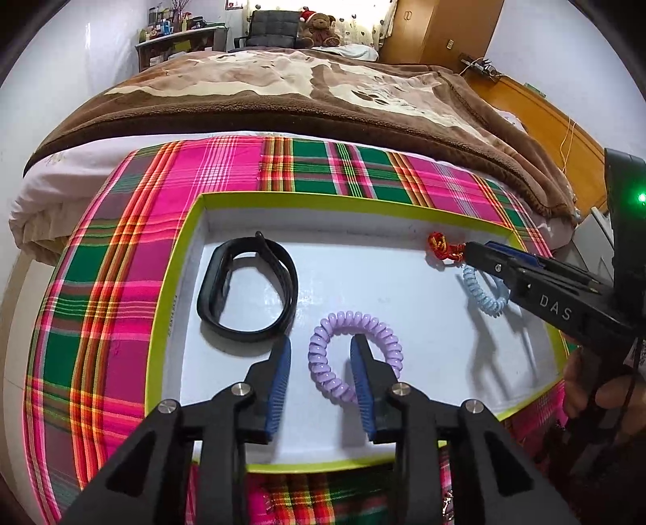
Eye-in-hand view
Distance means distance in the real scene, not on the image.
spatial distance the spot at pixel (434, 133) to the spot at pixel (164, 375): 21.0 in
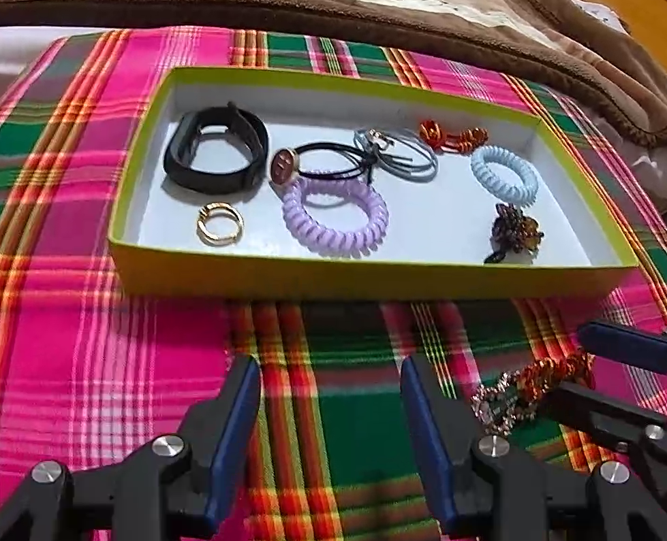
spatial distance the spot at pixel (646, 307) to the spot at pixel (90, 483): 12.6 in
